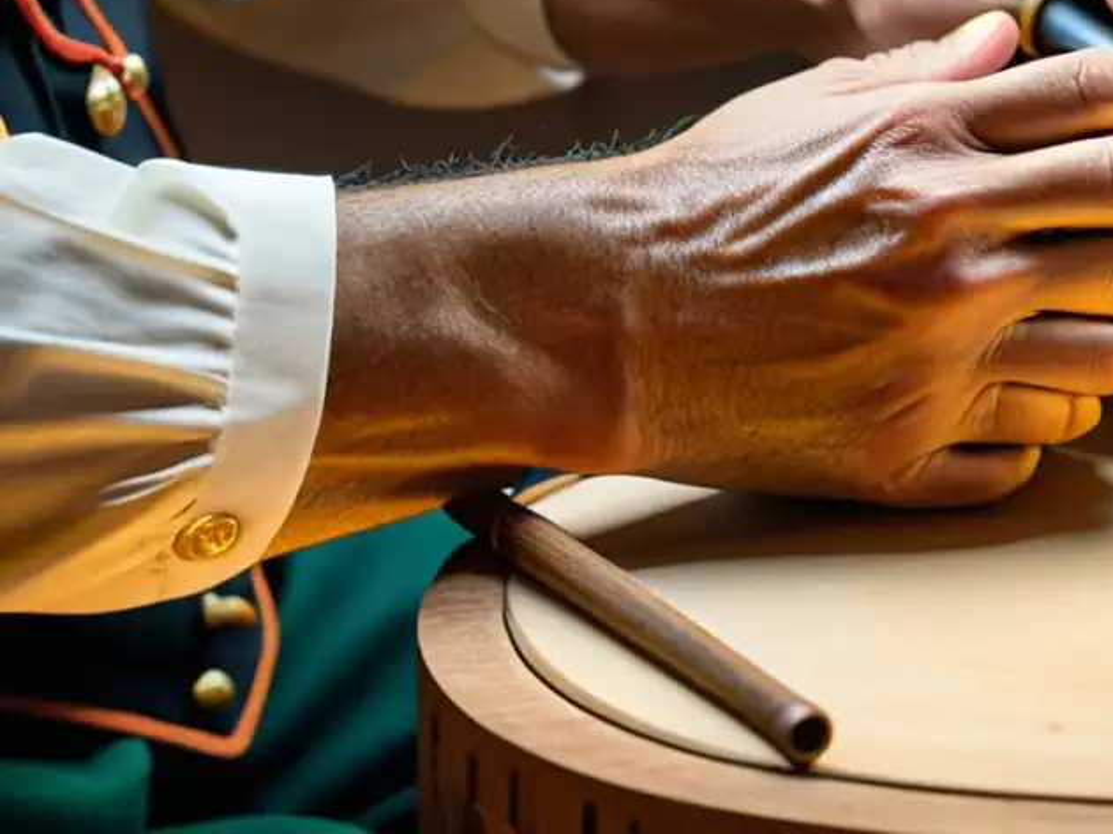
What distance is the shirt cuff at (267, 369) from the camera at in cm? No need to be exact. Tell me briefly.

Roughly 90 cm.

